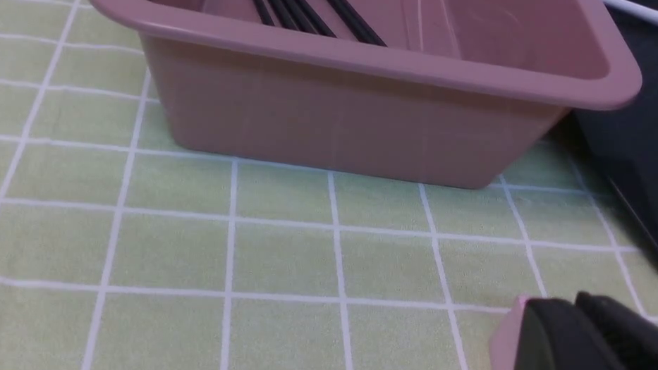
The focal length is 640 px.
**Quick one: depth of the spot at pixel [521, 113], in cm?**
~26.7 centimeters

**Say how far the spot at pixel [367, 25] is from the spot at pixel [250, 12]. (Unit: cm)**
~7.5 centimeters

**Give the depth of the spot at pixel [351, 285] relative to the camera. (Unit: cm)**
~27.3 centimeters

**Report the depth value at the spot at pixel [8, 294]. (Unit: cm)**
~23.9 centimeters

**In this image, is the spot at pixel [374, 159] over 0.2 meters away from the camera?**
yes

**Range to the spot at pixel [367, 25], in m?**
~0.412 meters

